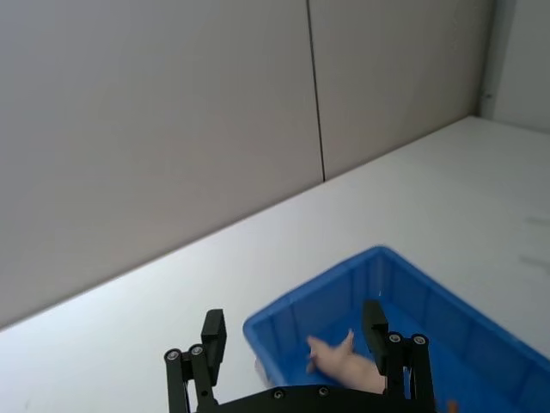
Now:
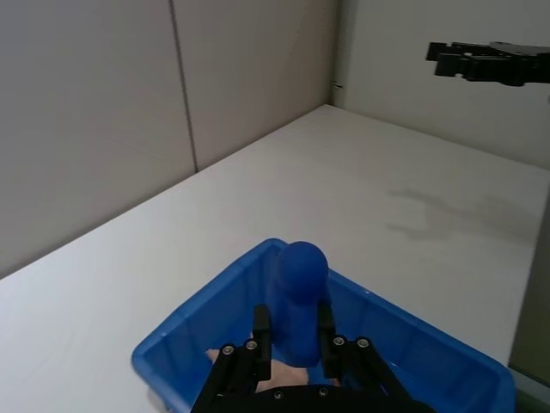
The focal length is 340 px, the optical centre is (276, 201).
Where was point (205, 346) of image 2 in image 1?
[307, 332]
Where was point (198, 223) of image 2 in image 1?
[319, 227]
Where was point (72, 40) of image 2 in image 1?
[229, 72]
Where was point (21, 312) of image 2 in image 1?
[177, 279]
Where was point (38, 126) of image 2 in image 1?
[201, 138]
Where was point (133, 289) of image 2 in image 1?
[257, 276]
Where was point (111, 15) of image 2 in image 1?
[259, 49]
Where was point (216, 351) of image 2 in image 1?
[316, 339]
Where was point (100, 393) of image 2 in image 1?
hidden
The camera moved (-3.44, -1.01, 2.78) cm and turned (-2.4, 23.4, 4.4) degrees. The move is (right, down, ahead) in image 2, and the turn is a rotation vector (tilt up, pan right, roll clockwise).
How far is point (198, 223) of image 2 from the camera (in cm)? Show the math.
Match in image 1: (319, 227)
Lens distortion: small
Corrected for the turn = (319, 227) rotated by (2.4, -23.4, -4.4) degrees = (179, 215)
Disparity in x = 179 - 198 = -19 px
Pixels from centre = 179 - 276 = -97 px
Depth = (focal length * move right - pixels from centre * move ahead) / disparity = (340 * (-3.44) - (-97) * 2.78) / (-19) = (-1169.6 - (-269.66)) / (-19) = -899.94 / (-19) = 47.4 cm
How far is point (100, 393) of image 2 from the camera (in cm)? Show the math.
Match in image 1: hidden, so can't triangulate
Depth by eye ~ 29.5 cm
